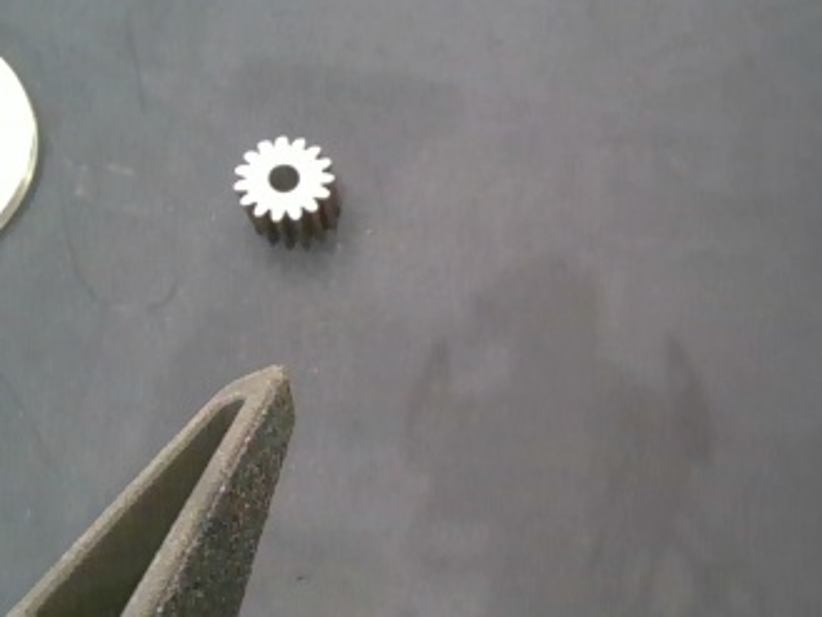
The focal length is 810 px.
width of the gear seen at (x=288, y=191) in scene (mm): 42
